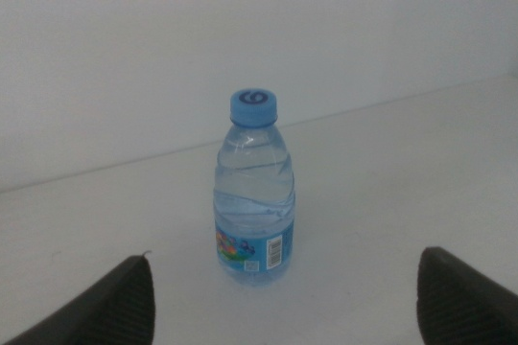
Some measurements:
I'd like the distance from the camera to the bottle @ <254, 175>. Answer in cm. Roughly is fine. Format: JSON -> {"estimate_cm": 31}
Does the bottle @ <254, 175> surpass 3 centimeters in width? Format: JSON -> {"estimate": true}
